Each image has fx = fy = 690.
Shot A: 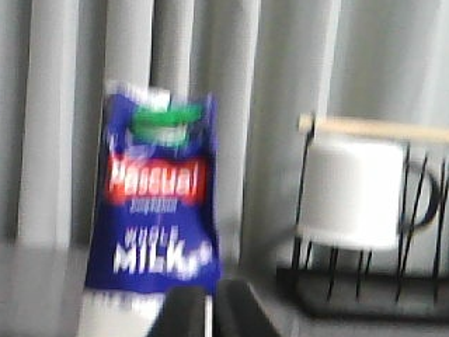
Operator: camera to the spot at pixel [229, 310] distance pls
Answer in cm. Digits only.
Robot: 10.5
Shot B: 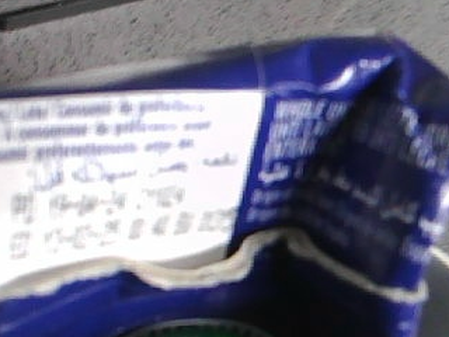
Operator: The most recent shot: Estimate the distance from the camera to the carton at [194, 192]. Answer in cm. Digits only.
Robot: 7.6
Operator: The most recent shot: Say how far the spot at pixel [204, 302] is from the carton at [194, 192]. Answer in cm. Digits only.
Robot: 1.8
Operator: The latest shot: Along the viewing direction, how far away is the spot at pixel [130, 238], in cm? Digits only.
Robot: 7.6
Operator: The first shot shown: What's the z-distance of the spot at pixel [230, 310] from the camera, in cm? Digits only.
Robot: 10.5
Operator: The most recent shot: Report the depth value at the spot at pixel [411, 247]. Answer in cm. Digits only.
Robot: 7.4
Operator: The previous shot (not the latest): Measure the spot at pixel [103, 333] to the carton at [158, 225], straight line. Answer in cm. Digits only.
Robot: 5.7
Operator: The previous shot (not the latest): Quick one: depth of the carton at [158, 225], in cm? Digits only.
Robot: 33.0
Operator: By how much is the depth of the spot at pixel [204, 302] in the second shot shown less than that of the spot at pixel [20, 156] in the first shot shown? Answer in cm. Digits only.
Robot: 69.7
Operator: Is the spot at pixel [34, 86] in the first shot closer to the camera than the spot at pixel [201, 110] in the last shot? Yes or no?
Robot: No
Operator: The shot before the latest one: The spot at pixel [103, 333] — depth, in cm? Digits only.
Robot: 32.8
